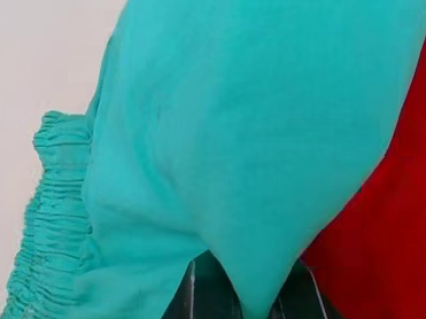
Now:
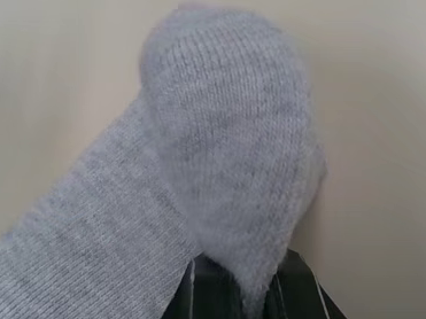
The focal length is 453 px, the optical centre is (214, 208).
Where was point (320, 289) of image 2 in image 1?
on the gripper
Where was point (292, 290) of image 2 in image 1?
on the gripper
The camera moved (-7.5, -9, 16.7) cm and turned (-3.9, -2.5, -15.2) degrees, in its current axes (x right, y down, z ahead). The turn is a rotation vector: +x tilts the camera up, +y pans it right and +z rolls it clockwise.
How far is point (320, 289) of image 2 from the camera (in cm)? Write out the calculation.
In image 1: it moves with the camera, so can't triangulate
Depth by eye ≈ 7.2 cm
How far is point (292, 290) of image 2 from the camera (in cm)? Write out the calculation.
In image 1: it moves with the camera, so can't triangulate
Depth by eye ≈ 7.0 cm
